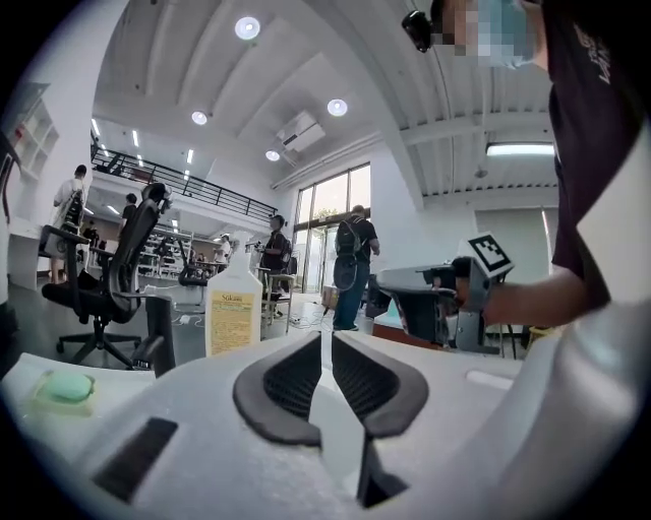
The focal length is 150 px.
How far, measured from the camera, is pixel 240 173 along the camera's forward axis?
5499 millimetres

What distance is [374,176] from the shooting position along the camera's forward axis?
4061 mm

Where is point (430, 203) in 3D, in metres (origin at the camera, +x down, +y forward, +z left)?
(-1.190, 3.047, -2.403)

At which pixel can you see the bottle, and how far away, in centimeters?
(234,310), 22.7 centimeters

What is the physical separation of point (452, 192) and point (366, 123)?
134.23 inches

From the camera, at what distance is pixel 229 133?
4.565 meters

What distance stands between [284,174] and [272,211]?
197.3cm

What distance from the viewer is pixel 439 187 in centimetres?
263.6

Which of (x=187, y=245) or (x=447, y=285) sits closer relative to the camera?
(x=447, y=285)

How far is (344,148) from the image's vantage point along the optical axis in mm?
4361

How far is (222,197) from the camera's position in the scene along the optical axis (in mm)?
4962

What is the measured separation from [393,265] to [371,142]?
12.210ft

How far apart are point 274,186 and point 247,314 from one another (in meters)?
7.533

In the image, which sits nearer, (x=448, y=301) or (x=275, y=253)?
(x=448, y=301)

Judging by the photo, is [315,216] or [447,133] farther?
[315,216]

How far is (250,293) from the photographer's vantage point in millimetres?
246

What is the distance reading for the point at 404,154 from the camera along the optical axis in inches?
68.30

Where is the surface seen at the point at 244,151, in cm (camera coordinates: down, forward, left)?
(-436.2, 530.4, 343.2)
